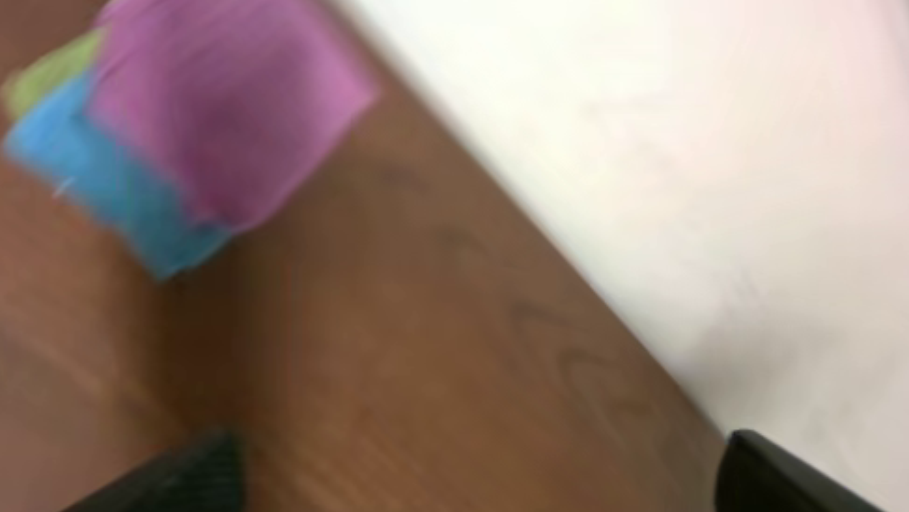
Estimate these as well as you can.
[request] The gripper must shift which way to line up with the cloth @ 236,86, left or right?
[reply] Left.
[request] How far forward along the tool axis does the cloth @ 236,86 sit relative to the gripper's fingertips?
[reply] About 271 millimetres.
